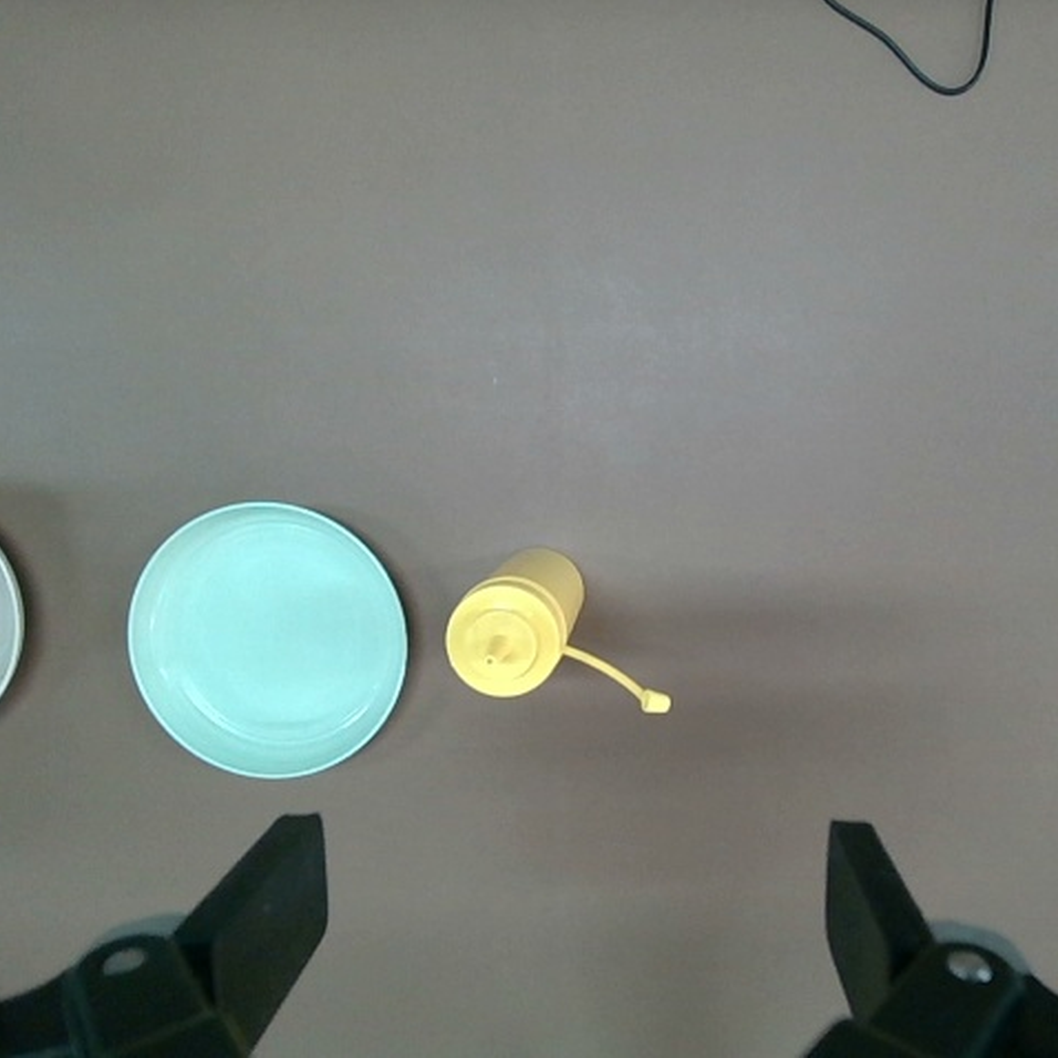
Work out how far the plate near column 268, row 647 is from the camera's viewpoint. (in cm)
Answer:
61.9cm
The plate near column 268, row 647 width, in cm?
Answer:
19.7cm
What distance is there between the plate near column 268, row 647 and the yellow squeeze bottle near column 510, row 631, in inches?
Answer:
10.5in
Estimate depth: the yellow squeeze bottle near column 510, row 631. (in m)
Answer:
0.450m
